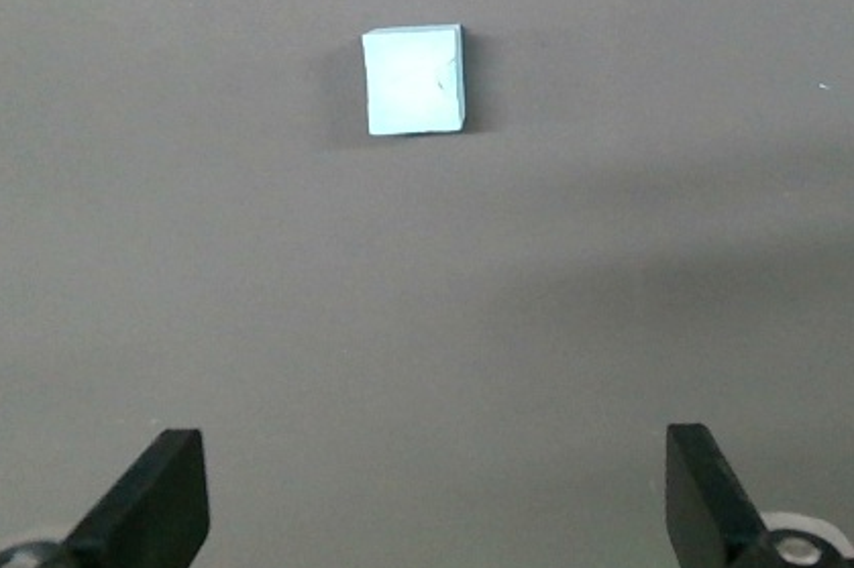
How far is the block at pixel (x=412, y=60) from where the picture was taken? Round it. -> I'd say 0.49m.
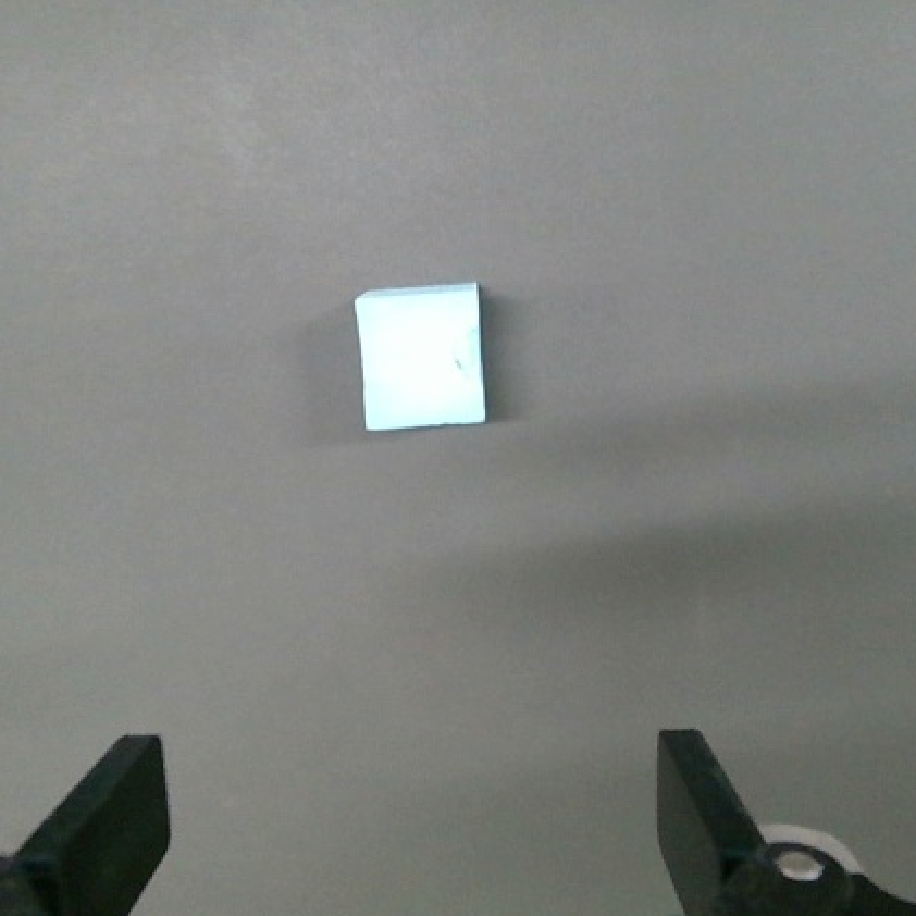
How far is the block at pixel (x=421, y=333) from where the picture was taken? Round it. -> I'd say 0.40m.
